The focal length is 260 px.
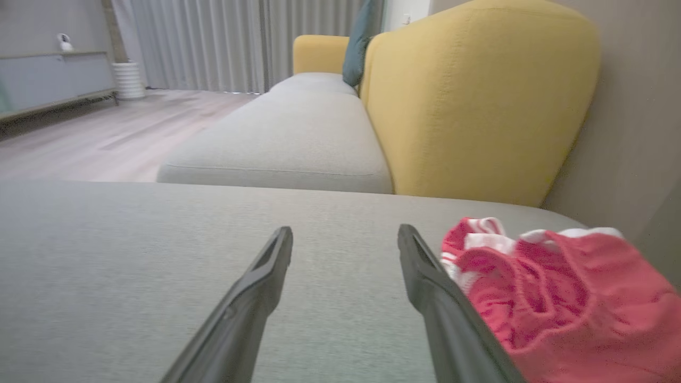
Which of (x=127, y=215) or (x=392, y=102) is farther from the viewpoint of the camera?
(x=392, y=102)

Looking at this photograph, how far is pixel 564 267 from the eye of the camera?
0.194m

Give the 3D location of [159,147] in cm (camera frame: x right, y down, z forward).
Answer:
(-112.2, -40.2, 159.5)

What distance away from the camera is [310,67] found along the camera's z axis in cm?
254.9

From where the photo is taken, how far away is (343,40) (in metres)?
2.454

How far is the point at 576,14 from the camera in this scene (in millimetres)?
408

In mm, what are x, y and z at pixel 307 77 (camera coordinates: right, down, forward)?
(-262, -1045, 2021)

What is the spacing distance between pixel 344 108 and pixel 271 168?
629mm

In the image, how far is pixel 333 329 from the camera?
205 millimetres

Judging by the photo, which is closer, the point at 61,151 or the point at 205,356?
the point at 205,356

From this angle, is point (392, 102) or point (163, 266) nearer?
point (163, 266)

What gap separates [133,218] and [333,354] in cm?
29.9

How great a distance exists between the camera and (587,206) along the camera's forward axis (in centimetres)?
47.4

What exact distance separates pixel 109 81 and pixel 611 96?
3.465 metres

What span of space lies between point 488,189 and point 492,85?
0.198 m

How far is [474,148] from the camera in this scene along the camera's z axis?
0.489 m

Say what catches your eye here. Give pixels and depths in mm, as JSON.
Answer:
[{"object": "garment", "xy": [554, 297], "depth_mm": 173}]

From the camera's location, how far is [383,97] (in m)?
0.896
